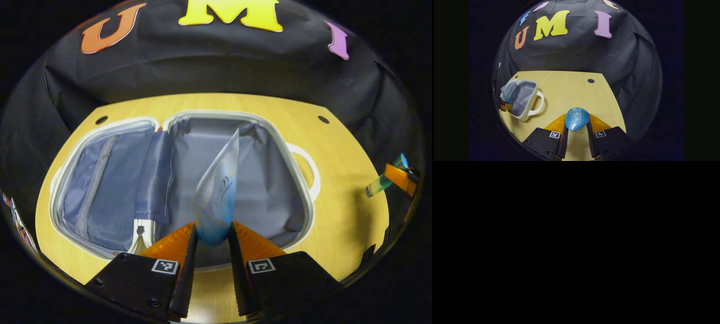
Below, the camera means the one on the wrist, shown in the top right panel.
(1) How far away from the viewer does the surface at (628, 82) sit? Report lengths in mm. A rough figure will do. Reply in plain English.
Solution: 794 mm.
